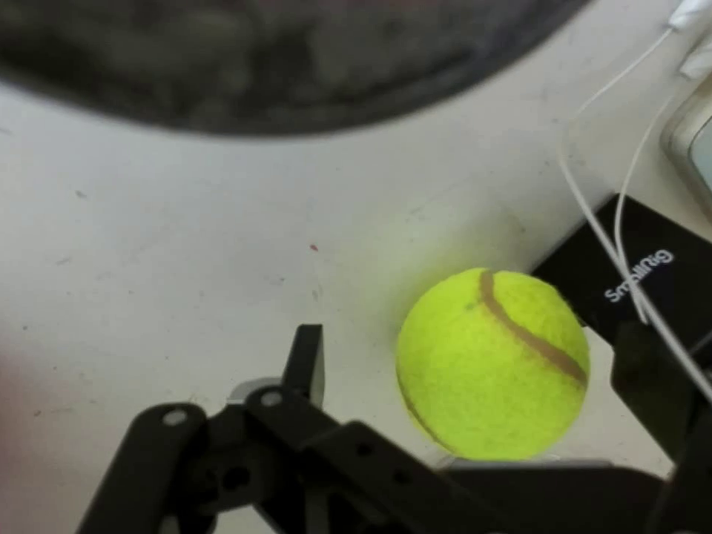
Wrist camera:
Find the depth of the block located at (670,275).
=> Approximately 170 mm.
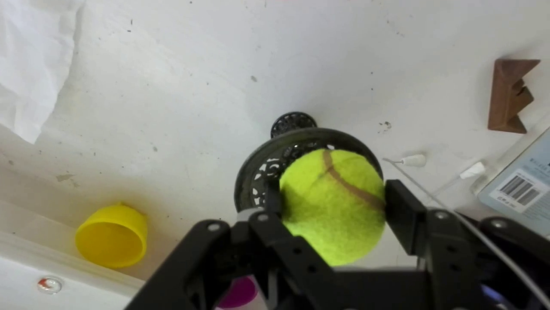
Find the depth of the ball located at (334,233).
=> Approximately 151 mm.
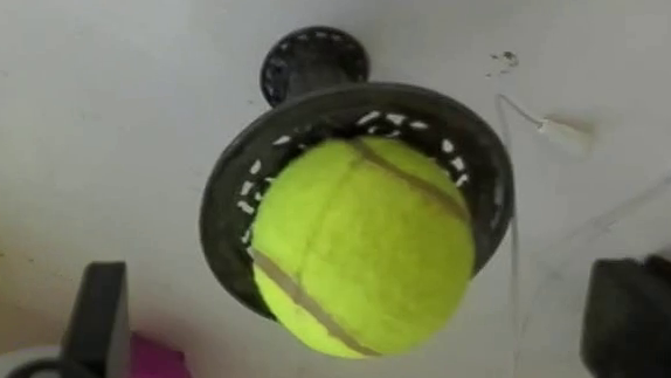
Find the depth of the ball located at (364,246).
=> Approximately 222 mm.
